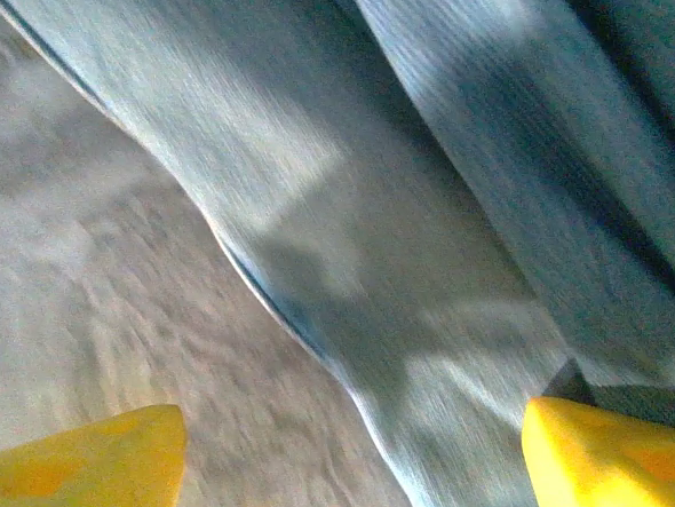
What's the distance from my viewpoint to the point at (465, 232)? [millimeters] 91 mm
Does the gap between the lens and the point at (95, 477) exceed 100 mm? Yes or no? no
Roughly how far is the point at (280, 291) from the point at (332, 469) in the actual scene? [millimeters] 46 mm
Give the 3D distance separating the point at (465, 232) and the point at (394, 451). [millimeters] 53 mm
